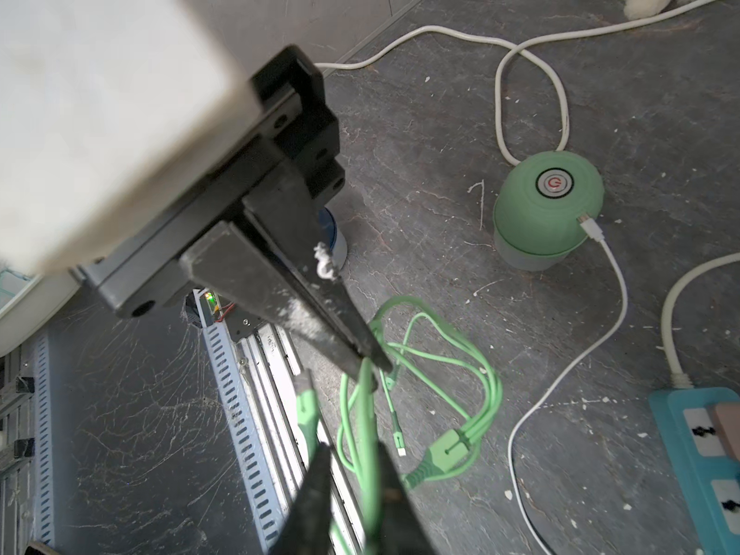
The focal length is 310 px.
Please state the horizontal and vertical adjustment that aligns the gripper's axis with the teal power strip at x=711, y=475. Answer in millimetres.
right 285; down 155
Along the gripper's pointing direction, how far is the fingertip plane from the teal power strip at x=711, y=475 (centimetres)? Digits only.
9.7
